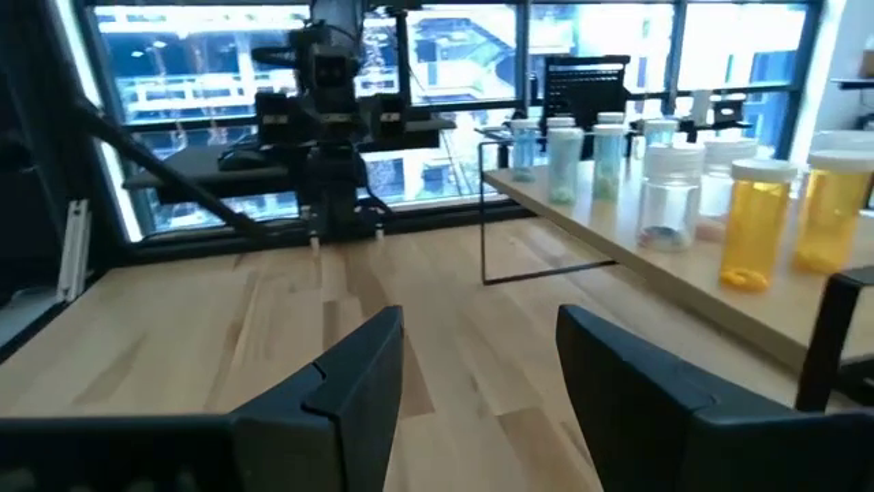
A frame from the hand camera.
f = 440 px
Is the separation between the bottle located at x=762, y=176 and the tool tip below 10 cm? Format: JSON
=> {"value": false}
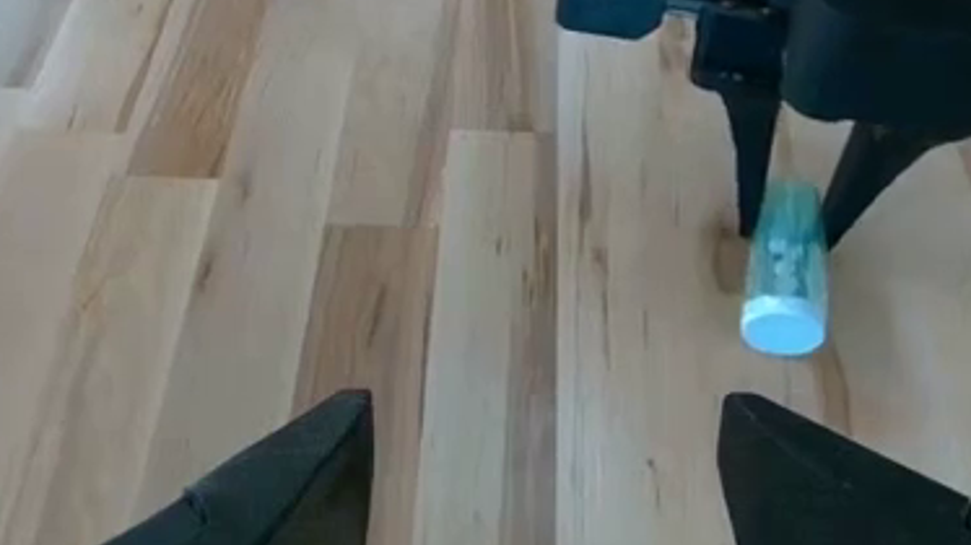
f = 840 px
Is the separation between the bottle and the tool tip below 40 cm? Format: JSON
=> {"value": true}
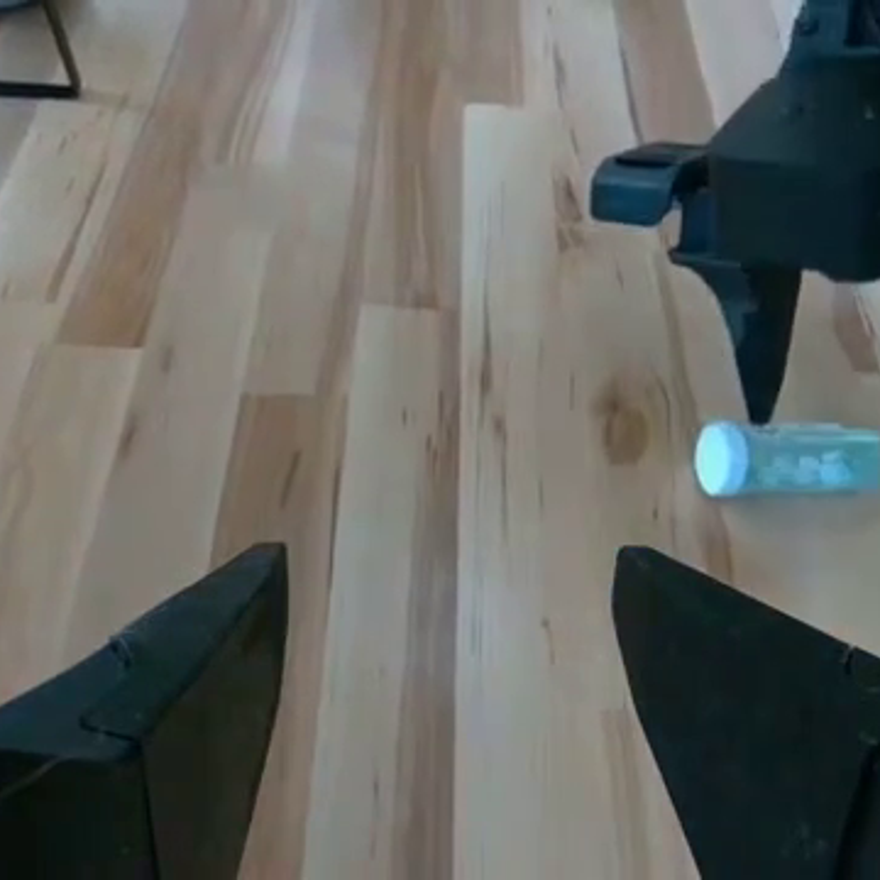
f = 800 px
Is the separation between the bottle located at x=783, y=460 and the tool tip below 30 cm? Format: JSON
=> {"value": true}
